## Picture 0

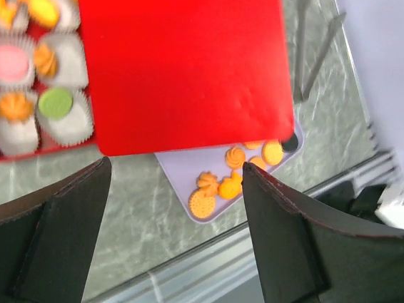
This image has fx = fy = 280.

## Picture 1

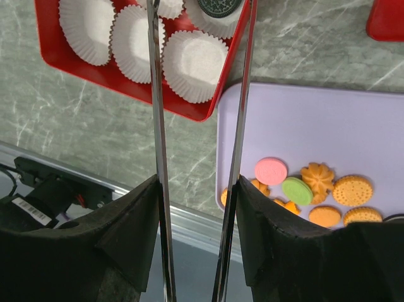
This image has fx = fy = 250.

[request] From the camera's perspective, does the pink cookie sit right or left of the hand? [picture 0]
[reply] left
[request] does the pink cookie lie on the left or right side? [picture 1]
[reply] right
